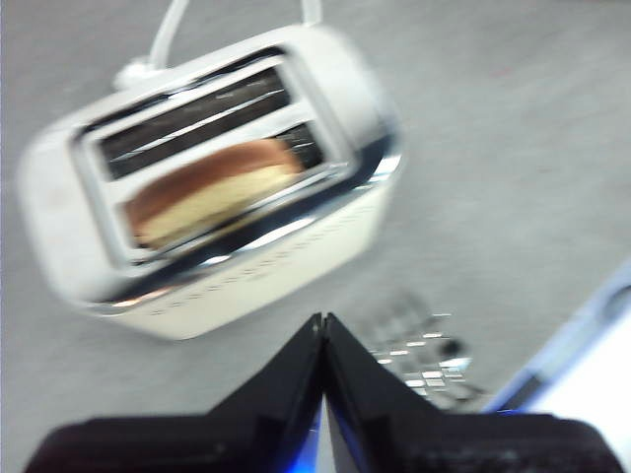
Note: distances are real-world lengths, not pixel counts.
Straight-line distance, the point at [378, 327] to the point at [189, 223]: 24 centimeters.
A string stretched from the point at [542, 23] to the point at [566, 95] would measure 11 centimeters.
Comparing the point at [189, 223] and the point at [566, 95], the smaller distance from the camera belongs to the point at [189, 223].
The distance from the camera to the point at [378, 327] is 45 centimeters.
